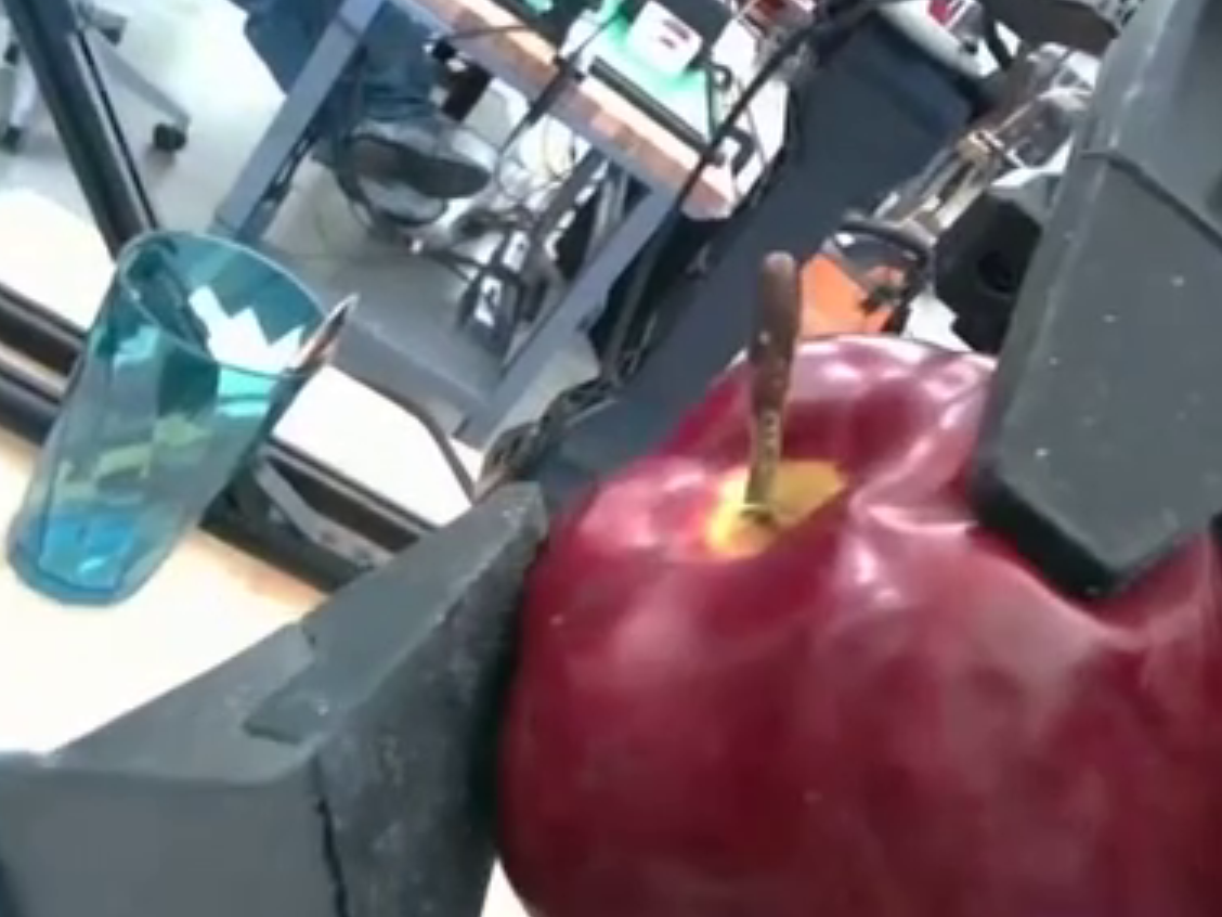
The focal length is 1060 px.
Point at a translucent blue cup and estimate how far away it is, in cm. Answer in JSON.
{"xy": [193, 369], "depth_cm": 40.1}
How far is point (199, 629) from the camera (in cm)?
49.3
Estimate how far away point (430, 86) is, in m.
2.227
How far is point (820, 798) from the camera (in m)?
0.072
